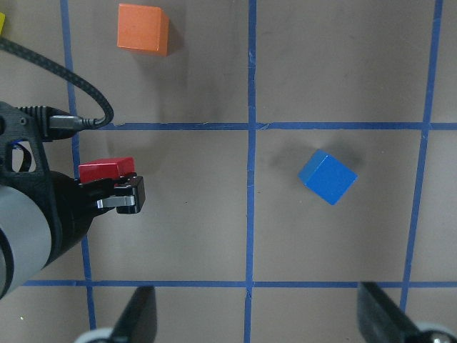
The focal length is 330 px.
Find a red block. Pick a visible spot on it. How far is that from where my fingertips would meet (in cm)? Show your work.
Where the fingertips would meet: pixel (254, 291), depth ~ 16.0 cm
Red block: pixel (103, 168), depth ~ 35.7 cm
Forward = object depth - fingertip depth = 35.7 - 16.0 = 19.7 cm
Right of the fingertips ~ -14.7 cm
Down from the fingertips ~ -6.1 cm
Straight-line distance = sqrt(forward**2 + right**2 + down**2) = sqrt(19.7**2 + (-14.7)**2 + (-6.1)**2) = 25.3 cm
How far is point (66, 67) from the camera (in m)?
0.443
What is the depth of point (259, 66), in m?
0.440
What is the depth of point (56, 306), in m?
0.520
